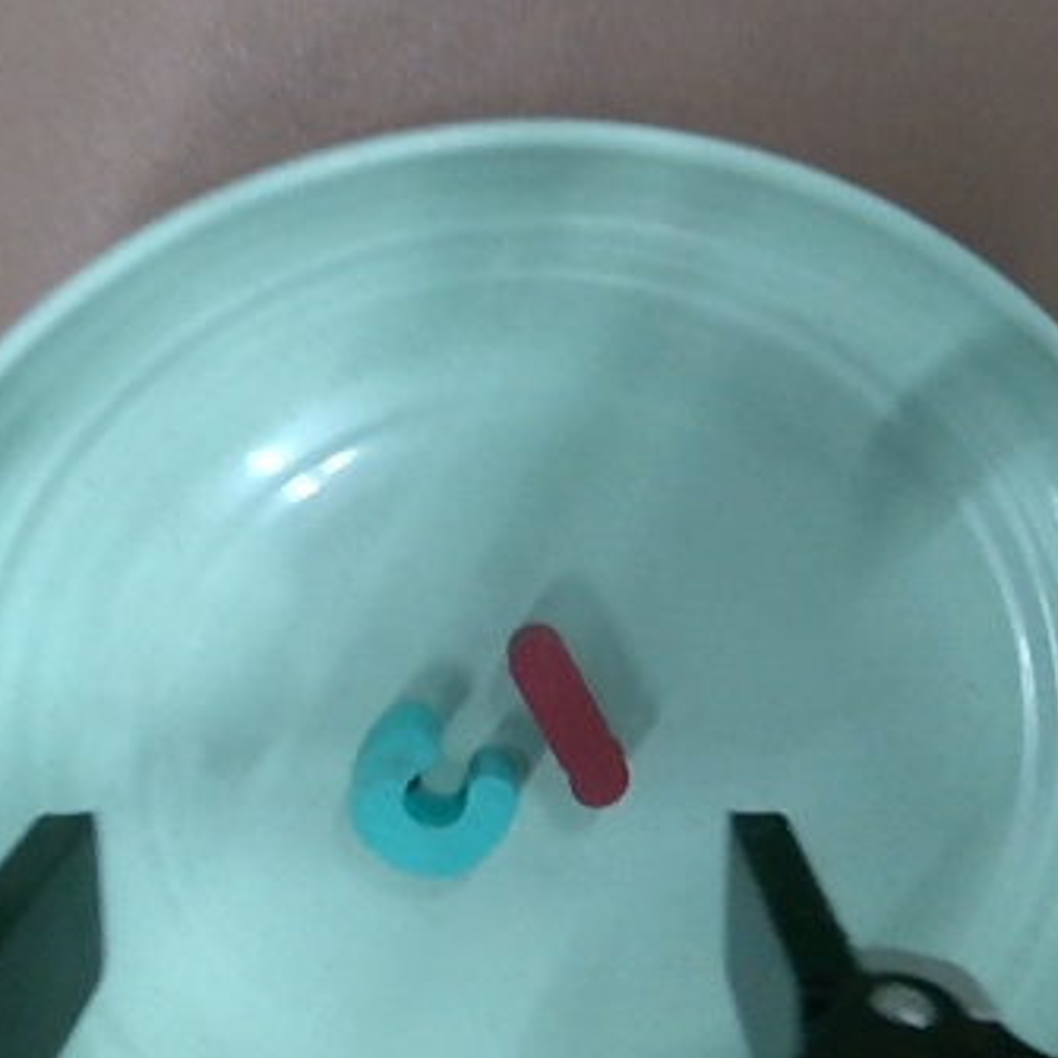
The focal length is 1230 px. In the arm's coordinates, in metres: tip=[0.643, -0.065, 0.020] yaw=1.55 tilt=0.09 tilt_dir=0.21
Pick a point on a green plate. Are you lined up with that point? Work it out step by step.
Green plate: pixel (105, 472)
Spot straight below the gripper: (420, 799)
Gap right in the image ≈ -0.042 m
Gap up in the image ≈ 0.050 m
Image right, in the arm's axes = (cos(yaw), sin(yaw)) = (cos(1.55), sin(1.55)) = (0.021, 1.000)
Image up, in the arm's axes = (-sin(yaw), cos(yaw)) = (-1.000, 0.021)
Move = gap right · image right + gap up · image up = -0.042 · (0.021, 1.000) + 0.050 · (-1.000, 0.021) = (-0.051, -0.041) m
New position = tip + move = (0.643, -0.065) + (-0.051, -0.041) = (0.592, -0.106) m
Distance to move = √((-0.051)² + (-0.041)²) = 0.065 m
Lined up (within 0.02 m)? 0.065 ≥ 0.02, so no
